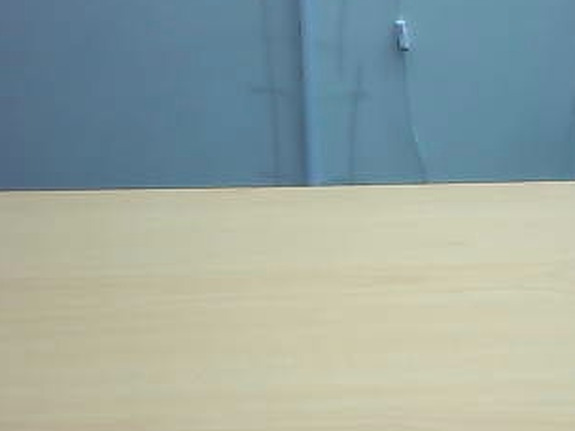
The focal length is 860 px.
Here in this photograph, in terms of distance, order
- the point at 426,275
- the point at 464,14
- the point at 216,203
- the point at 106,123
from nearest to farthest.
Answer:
the point at 426,275, the point at 216,203, the point at 464,14, the point at 106,123

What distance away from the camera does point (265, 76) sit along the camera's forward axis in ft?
6.602

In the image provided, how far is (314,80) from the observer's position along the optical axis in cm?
200.9

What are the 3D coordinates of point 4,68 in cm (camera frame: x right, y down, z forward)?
(-61.8, -32.1, 203.8)

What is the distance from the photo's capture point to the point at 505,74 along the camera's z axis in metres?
1.971

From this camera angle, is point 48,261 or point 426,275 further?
point 48,261

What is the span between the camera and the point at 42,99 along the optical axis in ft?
6.772

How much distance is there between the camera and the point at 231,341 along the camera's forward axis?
0.505 m

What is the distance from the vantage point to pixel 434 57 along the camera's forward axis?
6.456ft

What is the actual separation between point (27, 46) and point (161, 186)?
0.418m

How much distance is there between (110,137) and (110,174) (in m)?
0.095

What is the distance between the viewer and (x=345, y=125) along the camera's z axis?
204.6cm

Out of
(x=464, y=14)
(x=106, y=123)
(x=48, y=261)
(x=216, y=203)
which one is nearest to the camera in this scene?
(x=48, y=261)

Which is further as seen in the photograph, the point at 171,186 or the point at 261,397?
the point at 171,186

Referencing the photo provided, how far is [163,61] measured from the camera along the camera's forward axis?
79.20 inches

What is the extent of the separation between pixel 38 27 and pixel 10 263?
1.480m

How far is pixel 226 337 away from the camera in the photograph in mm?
510

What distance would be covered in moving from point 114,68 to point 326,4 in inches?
19.60

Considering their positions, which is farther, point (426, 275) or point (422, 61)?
point (422, 61)

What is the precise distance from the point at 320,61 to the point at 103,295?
148.7 cm

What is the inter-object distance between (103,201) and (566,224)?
0.377 meters

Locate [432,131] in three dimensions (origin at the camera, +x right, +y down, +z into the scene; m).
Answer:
(0.344, -0.202, 2.037)

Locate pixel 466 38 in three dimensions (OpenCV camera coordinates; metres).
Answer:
(0.406, -0.404, 1.947)
